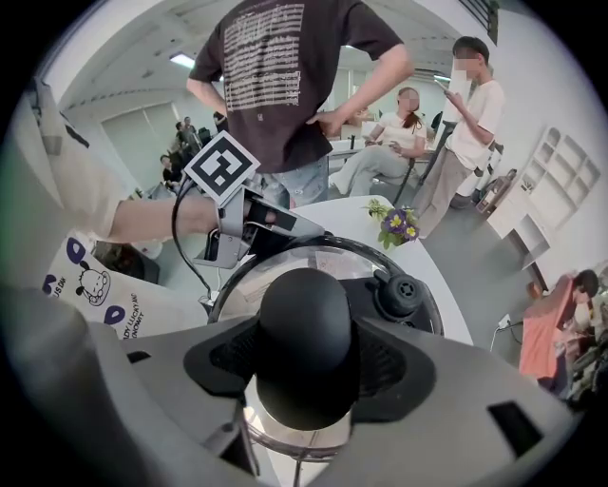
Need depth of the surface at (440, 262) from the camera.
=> 45.8 inches
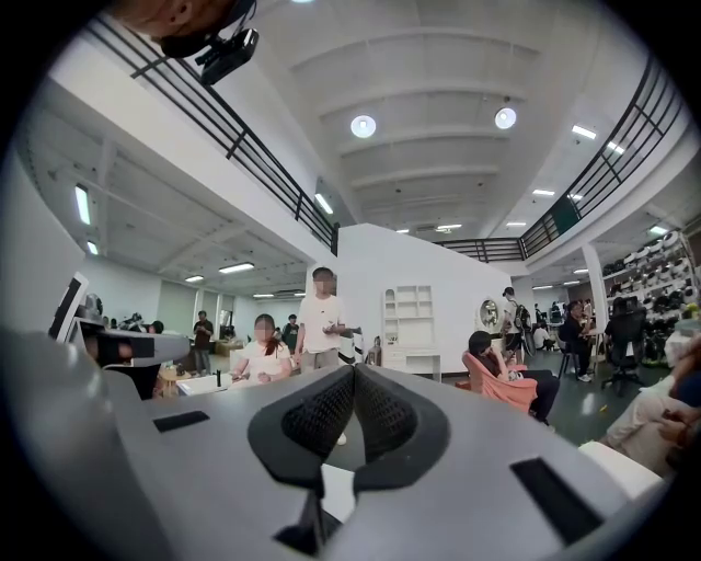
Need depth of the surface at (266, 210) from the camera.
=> 79.1 inches
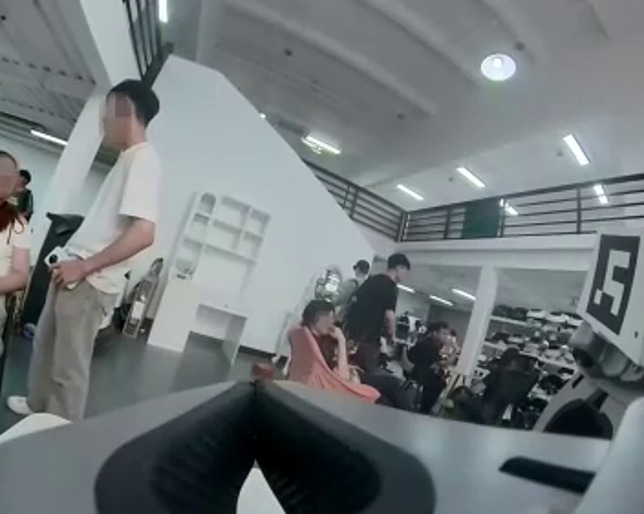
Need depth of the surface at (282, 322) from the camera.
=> 154.4 inches
